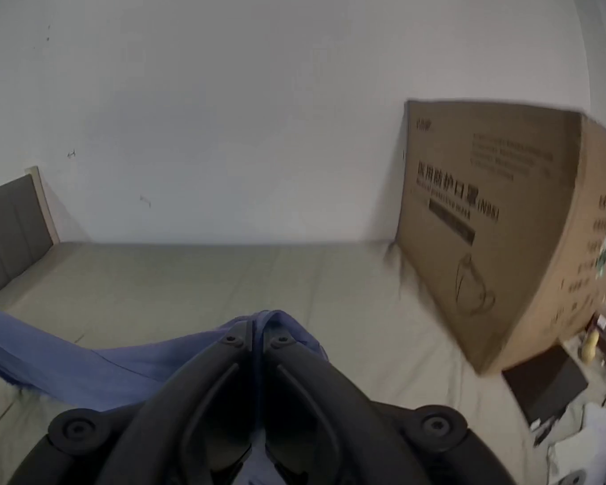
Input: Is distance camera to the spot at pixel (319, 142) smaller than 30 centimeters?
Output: No
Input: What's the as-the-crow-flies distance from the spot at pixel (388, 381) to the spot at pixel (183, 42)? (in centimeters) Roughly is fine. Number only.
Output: 102
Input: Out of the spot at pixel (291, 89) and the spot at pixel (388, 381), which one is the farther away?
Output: spot at pixel (291, 89)
